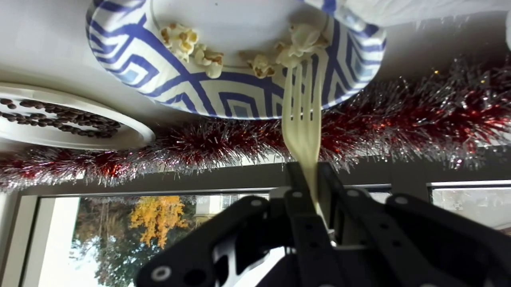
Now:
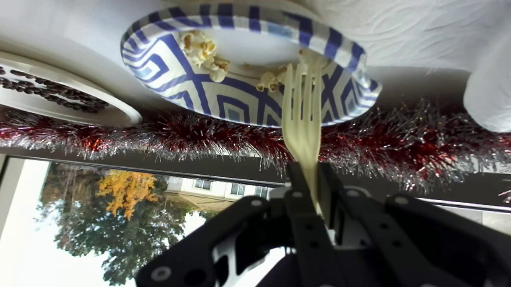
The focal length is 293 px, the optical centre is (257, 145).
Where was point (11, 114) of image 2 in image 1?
[33, 152]
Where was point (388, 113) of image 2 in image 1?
[417, 85]
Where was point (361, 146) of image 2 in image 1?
[391, 126]
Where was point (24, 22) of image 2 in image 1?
[18, 44]
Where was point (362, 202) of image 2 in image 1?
on the gripper
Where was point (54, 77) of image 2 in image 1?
[58, 100]
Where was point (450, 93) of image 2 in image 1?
[488, 45]
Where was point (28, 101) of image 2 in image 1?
[45, 135]
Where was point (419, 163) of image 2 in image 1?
[462, 134]
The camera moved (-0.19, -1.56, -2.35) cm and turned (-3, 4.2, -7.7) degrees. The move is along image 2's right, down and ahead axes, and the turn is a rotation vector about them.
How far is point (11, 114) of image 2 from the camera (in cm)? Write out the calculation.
Match in image 1: (33, 152)
Lens distortion: small
Without the rotation = (33, 152) rotated by (3, -4.2, 7.7) degrees = (-2, 103)
Shift in x = -2 - 11 = -13 px
Pixels from centre = -2 - 257 = -259 px
Depth = (focal length × move right - pixels from centre × move ahead) / shift = (293 × (-0.19) - (-259) × (-2.35)) / (-13) = (-55.67 - 608.65) / (-13) = -664.32 / (-13) = 51.1 cm
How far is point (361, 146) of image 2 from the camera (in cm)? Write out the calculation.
Match in image 1: (391, 126)
Lens distortion: small
Without the rotation = (391, 126) rotated by (3, -4.2, 7.7) degrees = (369, 128)
Shift in y = 128 - 146 = -18 px
Pixels from centre = 128 - 145 = -17 px
Depth = (focal length × move down - pixels from centre × move ahead) / shift = (293 × (-1.56) - (-17) × (-2.35)) / (-18) = (-457.08 - 39.95) / (-18) = -497.03 / (-18) = 27.6 cm
